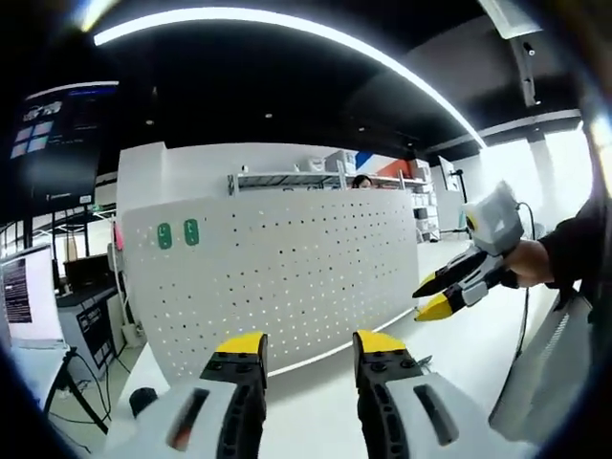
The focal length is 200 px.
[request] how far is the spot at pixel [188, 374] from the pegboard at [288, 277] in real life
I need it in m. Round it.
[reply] Approximately 0.29 m.
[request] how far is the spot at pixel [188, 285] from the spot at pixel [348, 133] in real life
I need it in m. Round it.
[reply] Approximately 3.60 m.
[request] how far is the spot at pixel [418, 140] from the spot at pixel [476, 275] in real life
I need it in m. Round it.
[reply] Approximately 4.76 m.
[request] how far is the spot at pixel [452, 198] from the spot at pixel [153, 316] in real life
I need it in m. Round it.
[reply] Approximately 5.93 m.
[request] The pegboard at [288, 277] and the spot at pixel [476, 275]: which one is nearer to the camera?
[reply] Pretty sure it's the spot at pixel [476, 275].
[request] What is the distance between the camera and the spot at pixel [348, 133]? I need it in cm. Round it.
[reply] Somewhere near 319 cm.
